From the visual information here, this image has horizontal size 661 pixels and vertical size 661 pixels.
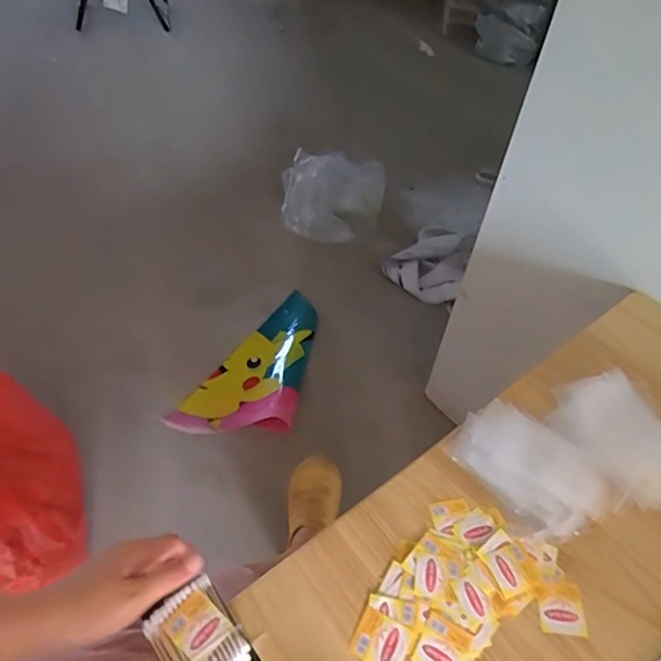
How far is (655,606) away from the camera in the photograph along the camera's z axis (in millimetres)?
480

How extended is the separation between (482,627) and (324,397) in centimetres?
74.7

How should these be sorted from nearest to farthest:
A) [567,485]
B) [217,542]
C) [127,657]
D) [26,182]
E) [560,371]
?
[127,657] < [567,485] < [560,371] < [217,542] < [26,182]

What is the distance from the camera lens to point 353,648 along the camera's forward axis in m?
0.444

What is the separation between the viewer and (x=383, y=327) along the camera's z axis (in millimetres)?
1379

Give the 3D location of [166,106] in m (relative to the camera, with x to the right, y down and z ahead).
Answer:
(-0.429, -0.586, 1.431)

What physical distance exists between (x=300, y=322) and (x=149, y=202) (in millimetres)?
579

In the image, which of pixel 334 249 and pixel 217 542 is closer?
pixel 217 542

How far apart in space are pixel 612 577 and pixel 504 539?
0.098 metres

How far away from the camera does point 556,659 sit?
0.452 meters

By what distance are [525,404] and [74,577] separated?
0.482 metres

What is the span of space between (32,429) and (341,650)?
684 mm

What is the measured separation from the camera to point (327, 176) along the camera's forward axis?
153.0 centimetres

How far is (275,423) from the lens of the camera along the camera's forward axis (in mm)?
1164

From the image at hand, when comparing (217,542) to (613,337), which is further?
(217,542)

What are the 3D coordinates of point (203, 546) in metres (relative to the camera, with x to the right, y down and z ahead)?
(-0.245, 0.419, 1.059)

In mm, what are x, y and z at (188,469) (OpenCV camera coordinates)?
(-292, 285, 1121)

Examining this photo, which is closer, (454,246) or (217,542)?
(217,542)

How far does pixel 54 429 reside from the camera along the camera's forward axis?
0.959 meters

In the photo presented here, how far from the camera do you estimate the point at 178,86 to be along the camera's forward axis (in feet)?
4.738

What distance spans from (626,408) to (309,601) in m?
0.378

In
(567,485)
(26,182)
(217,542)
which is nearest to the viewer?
(567,485)

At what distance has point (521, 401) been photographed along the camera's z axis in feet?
2.066
